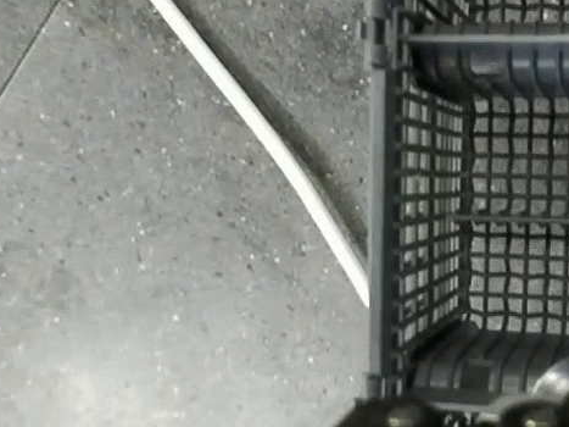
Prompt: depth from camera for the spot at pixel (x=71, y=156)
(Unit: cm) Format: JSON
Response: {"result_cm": 56.3}

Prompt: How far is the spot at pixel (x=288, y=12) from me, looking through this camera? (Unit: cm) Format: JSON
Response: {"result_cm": 47.7}

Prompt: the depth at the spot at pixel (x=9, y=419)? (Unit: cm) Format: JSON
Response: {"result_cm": 62.8}

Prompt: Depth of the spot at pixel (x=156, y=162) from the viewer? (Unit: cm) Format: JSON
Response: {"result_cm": 53.5}

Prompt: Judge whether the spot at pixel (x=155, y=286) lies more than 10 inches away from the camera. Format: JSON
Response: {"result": true}

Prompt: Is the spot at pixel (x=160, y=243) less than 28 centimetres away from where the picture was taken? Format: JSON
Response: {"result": false}

